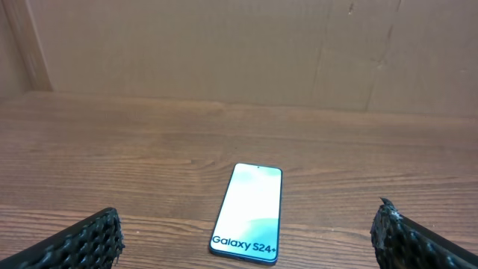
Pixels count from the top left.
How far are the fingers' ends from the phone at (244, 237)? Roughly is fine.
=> Looks like 19 centimeters.
